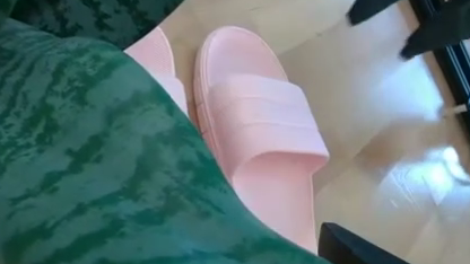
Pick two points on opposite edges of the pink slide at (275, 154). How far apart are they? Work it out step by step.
Actual span ≈ 18.7 cm
Endpoints: (208, 36), (313, 220)
Apparent span = √((313 - 208)² + (220 - 36)²) = 212 px
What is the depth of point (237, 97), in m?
0.281
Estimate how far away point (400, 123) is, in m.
0.489
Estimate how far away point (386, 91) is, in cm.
48.4
